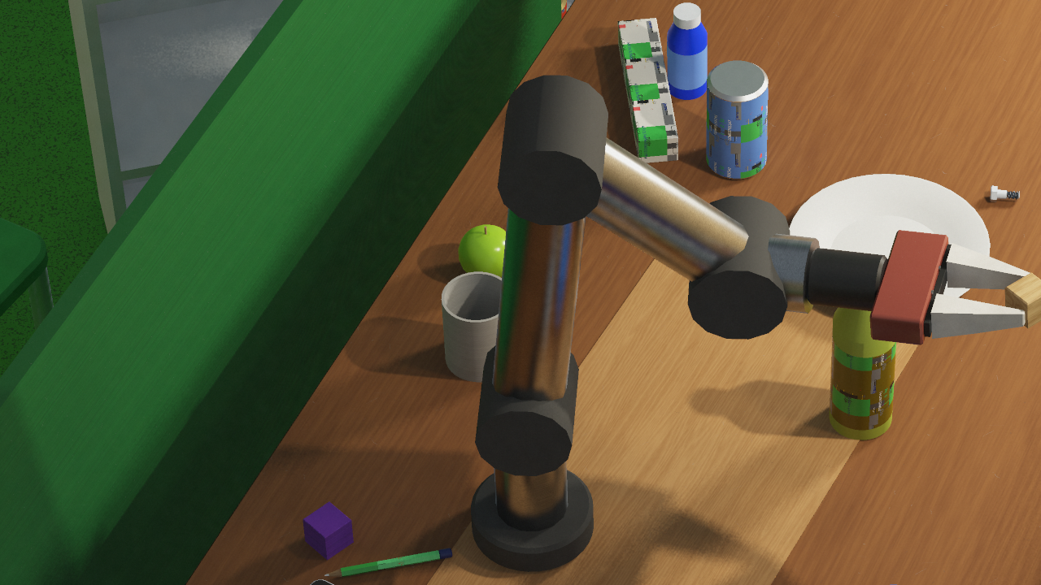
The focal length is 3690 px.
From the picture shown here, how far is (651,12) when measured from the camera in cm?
422.9

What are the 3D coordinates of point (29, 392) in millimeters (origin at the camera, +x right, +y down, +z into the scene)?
(-482, 98, 3624)

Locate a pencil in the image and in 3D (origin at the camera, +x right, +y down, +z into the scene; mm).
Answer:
[392,563], at (-126, 268, 3642)

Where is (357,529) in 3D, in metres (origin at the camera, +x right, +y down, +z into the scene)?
(-0.163, 0.237, 3.688)

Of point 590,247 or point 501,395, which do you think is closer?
point 501,395

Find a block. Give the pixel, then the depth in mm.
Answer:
(328, 530), 3642 mm

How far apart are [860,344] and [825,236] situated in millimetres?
318

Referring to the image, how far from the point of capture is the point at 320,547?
11.998 ft

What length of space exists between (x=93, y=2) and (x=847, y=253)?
1520mm

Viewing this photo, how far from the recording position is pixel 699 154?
13.315 feet

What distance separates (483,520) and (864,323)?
42.3 cm

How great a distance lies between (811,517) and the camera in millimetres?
3677

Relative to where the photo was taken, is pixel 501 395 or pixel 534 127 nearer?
pixel 534 127

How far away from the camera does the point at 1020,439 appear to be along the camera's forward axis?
3744 mm

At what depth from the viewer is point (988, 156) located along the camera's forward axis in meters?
4.042

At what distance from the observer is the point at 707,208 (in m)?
3.407

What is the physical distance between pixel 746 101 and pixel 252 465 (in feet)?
2.413

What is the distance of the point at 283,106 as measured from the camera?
401.7cm

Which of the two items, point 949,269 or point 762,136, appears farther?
point 762,136
